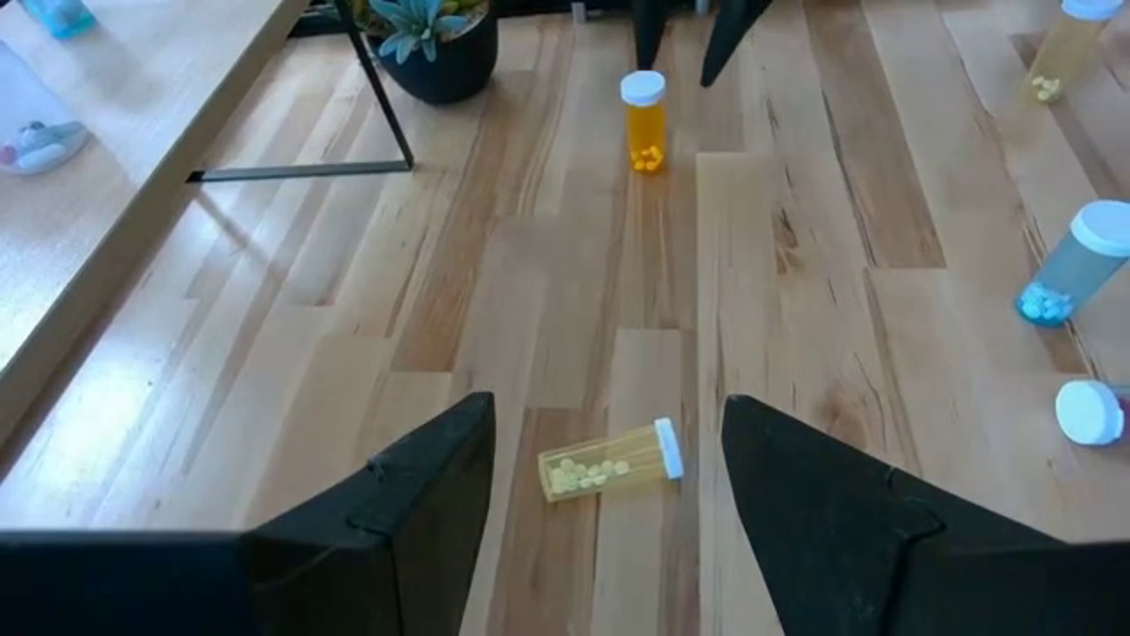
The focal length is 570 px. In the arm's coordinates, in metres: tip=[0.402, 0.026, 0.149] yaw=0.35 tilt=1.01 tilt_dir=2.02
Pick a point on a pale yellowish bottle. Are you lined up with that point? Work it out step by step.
Pale yellowish bottle: at (632, 458)
Where the gripper would land if lowered straight down: (658, 603)
Error right in the picture ~ -0.006 m
Error up in the picture ~ 0.064 m
Picture right, in the arm's axes = (cos(yaw), sin(yaw)) = (cos(0.35), sin(0.35)) = (0.939, 0.343)
Picture up, in the arm's axes = (-sin(yaw), cos(yaw)) = (-0.343, 0.939)
Move = error right * picture right + error up * picture up = -0.006 * (0.939, 0.343) + 0.064 * (-0.343, 0.939) = (-0.028, 0.058) m
New position = tip + move = (0.402, 0.026) + (-0.028, 0.058) = (0.374, 0.084) m
Distance to move = sqrt((-0.028)**2 + 0.058**2) = 0.064 m
Lined up (within 0.02 m)? 0.064 >= 0.02, so no
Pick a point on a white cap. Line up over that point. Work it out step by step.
White cap: at (1088, 412)
Where the gripper would land if lowered straight down: (658, 603)
Error right in the picture ~ 0.188 m
Error up in the picture ~ 0.063 m
Picture right, in the arm's axes = (cos(yaw), sin(yaw)) = (cos(0.35), sin(0.35)) = (0.939, 0.343)
Picture up, in the arm's axes = (-sin(yaw), cos(yaw)) = (-0.343, 0.939)
Move = error right * picture right + error up * picture up = 0.188 * (0.939, 0.343) + 0.063 * (-0.343, 0.939) = (0.155, 0.124) m
New position = tip + move = (0.402, 0.026) + (0.155, 0.124) = (0.557, 0.150) m
Distance to move = sqrt(0.155**2 + 0.124**2) = 0.198 m
Lined up already (within 0.02 m)? 0.198 >= 0.02, so no
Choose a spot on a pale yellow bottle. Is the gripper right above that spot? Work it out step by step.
Pale yellow bottle: at (1072, 34)
Where the gripper would land if lowered straight down: (658, 603)
Error right in the picture ~ 0.278 m
Error up in the picture ~ 0.295 m
Picture right, in the arm's axes = (cos(yaw), sin(yaw)) = (cos(0.35), sin(0.35)) = (0.939, 0.343)
Picture up, in the arm's axes = (-sin(yaw), cos(yaw)) = (-0.343, 0.939)
Move = error right * picture right + error up * picture up = 0.278 * (0.939, 0.343) + 0.295 * (-0.343, 0.939) = (0.160, 0.372) m
New position = tip + move = (0.402, 0.026) + (0.160, 0.372) = (0.562, 0.398) m
Distance to move = sqrt(0.160**2 + 0.372**2) = 0.405 m
Lined up (within 0.02 m)? 0.405 >= 0.02, so no
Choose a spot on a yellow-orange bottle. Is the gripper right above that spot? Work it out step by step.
Yellow-orange bottle: at (641, 85)
Where the gripper would land if lowered straight down: (658, 603)
Error right in the picture ~ 0.019 m, after correcting for the viewing angle (in raw pixels, the point is left of the landing spot)
Error up in the picture ~ 0.270 m
Picture right, in the arm's axes = (cos(yaw), sin(yaw)) = (cos(0.35), sin(0.35)) = (0.939, 0.343)
Picture up, in the arm's axes = (-sin(yaw), cos(yaw)) = (-0.343, 0.939)
Move = error right * picture right + error up * picture up = 0.019 * (0.939, 0.343) + 0.270 * (-0.343, 0.939) = (-0.075, 0.260) m
New position = tip + move = (0.402, 0.026) + (-0.075, 0.260) = (0.327, 0.286) m
Distance to move = sqrt((-0.075)**2 + 0.260**2) = 0.271 m
Lined up (within 0.02 m)? 0.271 >= 0.02, so no
